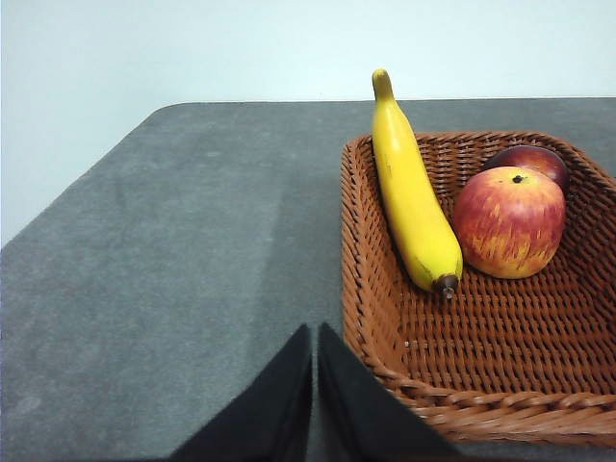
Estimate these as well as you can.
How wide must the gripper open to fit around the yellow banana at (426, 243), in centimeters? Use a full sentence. The true width of the yellow banana at (426, 243) is 4 cm.
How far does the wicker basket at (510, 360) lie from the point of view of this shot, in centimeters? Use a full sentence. The range from the camera to the wicker basket at (510, 360) is 25 cm.
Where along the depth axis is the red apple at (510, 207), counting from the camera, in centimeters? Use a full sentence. The camera sees the red apple at (510, 207) at a depth of 28 cm.
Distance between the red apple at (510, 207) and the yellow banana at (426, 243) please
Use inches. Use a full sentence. Going straight from the red apple at (510, 207) to the yellow banana at (426, 243) covers 2 in.
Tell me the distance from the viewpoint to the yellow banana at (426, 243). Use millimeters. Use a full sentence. The yellow banana at (426, 243) appears at a camera distance of 275 mm.
